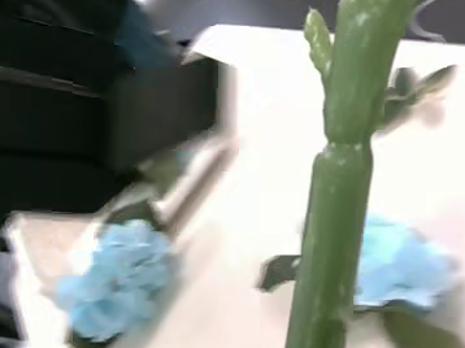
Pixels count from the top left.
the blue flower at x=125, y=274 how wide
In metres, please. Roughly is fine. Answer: 0.11
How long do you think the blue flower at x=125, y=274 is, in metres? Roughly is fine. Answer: 0.17
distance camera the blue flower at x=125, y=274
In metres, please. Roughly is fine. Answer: 0.69
